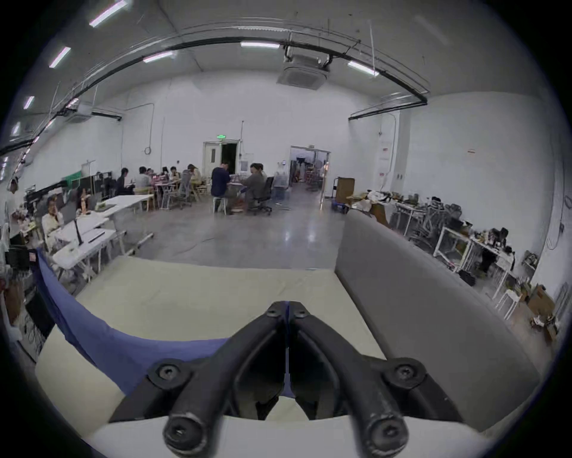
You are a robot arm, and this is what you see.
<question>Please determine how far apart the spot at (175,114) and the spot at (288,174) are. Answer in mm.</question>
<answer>approx. 5479 mm</answer>
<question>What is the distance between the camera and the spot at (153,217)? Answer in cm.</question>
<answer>approx. 335.0 cm</answer>
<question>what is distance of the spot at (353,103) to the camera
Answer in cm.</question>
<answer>approx. 564.0 cm</answer>
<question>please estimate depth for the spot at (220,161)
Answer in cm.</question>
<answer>approx. 604.3 cm</answer>
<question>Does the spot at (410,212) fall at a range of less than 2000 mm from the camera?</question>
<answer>no</answer>
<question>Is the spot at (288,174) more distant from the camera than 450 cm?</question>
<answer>yes</answer>
